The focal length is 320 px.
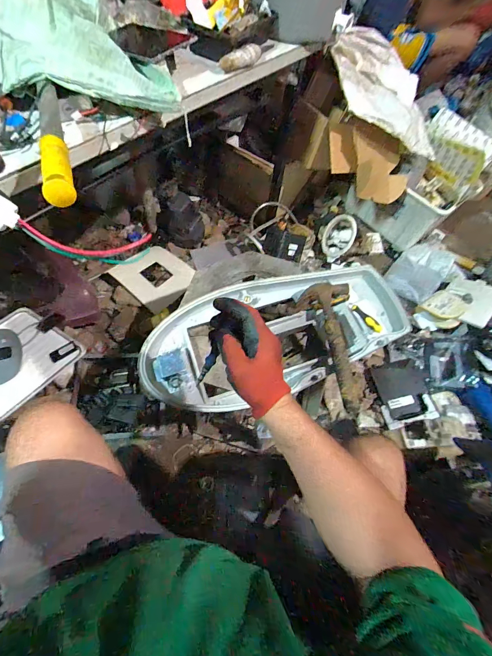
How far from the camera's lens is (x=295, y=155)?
1132mm

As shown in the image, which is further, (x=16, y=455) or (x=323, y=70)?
(x=323, y=70)

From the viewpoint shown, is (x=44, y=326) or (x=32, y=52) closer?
(x=32, y=52)

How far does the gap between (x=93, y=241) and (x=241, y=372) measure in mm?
1191

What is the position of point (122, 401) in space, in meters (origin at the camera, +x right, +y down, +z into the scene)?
(-0.350, 0.208, 0.896)

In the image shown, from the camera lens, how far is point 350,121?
3.254 feet

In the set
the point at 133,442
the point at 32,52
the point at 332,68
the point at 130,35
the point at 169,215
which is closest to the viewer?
the point at 32,52

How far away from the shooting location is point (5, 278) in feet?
3.371

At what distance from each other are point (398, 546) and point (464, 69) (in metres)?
2.608

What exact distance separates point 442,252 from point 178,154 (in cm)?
116.1

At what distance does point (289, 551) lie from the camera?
763 millimetres

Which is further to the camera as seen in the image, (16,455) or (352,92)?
(352,92)

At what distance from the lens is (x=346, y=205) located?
1.426 meters

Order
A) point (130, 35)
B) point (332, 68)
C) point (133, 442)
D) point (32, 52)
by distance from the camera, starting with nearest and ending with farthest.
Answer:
1. point (32, 52)
2. point (130, 35)
3. point (133, 442)
4. point (332, 68)

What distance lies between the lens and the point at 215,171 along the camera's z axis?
1.362m

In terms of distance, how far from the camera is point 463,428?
99.6cm

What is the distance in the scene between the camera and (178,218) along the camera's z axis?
1.253 metres

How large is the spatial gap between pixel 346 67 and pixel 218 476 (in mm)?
1353

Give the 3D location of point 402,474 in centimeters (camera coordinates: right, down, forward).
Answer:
(23.0, 21.5, 46.6)

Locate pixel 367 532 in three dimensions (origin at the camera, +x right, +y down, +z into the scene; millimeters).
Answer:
(138, 232, 361)

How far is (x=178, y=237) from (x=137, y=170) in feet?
1.143

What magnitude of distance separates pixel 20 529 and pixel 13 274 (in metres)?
0.865

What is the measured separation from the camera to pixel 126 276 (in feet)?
3.867
